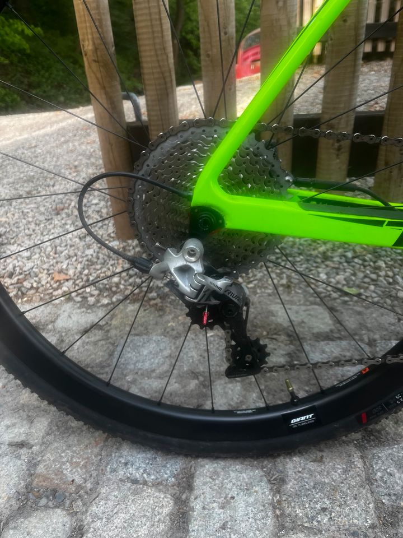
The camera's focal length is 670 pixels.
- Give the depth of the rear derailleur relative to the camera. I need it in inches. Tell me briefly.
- Around 29.1 in.
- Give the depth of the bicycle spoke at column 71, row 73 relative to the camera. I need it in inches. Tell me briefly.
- Around 34.9 in.
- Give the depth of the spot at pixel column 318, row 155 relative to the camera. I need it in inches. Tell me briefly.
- Around 43.3 in.
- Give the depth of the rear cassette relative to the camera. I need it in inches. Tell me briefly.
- Around 29.4 in.
